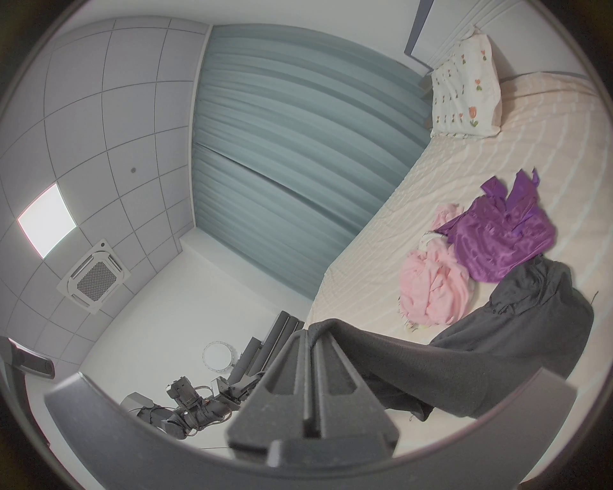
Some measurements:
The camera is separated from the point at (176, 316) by 2.26 m.
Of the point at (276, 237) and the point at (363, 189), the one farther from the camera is the point at (276, 237).
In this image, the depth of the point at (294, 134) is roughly 1.42 m.
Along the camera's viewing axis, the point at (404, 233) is 0.70 m out.
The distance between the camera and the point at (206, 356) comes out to 2.08 m.
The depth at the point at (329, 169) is 1.52 m.
